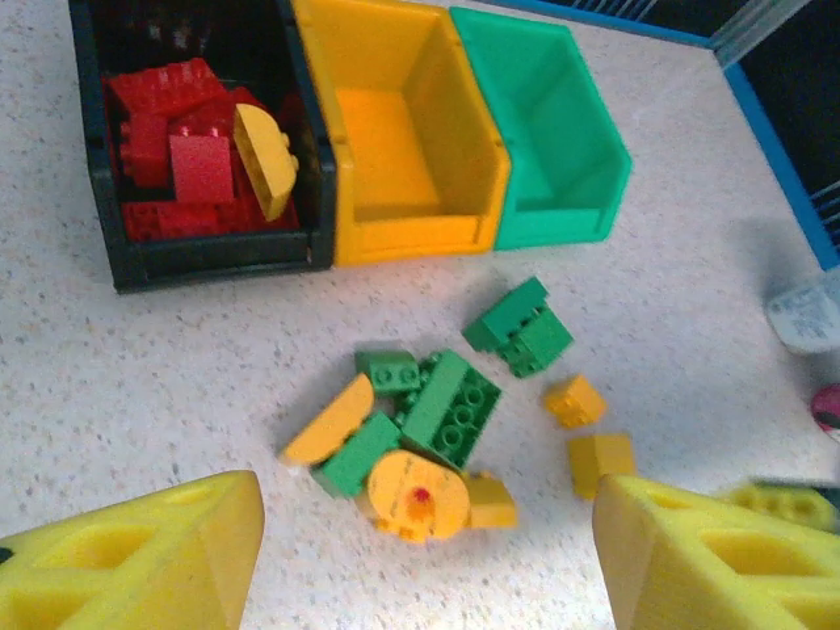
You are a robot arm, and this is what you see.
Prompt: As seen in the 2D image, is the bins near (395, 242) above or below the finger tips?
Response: above

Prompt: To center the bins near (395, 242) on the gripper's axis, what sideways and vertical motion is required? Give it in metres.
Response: left 0.022 metres and down 0.037 metres

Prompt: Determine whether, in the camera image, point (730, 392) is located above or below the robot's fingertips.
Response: above

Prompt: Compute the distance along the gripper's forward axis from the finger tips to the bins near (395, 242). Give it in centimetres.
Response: 25.0 centimetres

